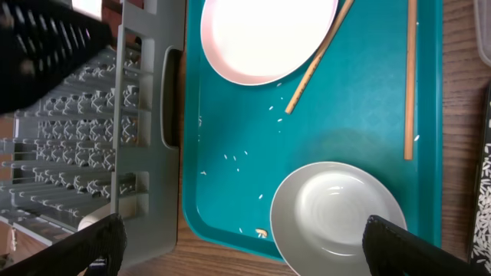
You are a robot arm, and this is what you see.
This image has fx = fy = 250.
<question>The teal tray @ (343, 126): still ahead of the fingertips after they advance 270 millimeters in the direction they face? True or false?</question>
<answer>false</answer>
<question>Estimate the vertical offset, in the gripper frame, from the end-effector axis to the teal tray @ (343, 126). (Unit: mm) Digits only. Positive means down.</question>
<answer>30</answer>
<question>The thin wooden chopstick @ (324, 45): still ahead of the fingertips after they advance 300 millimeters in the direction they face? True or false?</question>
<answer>false</answer>
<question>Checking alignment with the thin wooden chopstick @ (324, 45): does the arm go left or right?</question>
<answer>right</answer>
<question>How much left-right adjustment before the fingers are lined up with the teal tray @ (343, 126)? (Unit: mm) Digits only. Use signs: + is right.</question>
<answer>106</answer>
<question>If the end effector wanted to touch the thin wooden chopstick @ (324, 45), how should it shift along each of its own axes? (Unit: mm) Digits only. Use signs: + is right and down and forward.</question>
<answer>(89, -49, 223)</answer>
